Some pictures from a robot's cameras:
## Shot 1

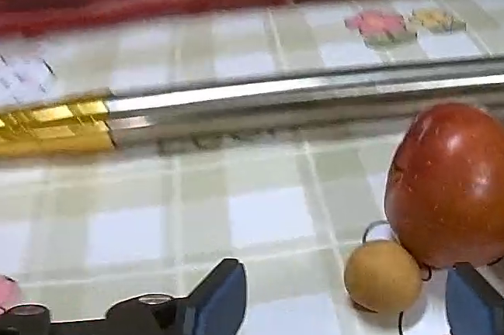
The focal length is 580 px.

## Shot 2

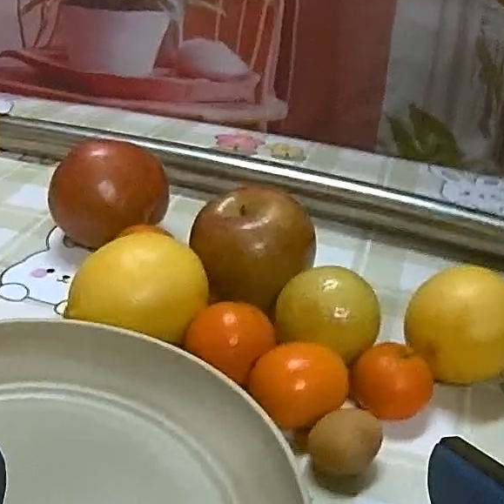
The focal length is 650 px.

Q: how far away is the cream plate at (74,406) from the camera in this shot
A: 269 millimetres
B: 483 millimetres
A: A
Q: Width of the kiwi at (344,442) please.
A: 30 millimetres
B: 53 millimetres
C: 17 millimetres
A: A
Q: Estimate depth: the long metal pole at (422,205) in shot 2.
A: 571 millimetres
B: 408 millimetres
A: B
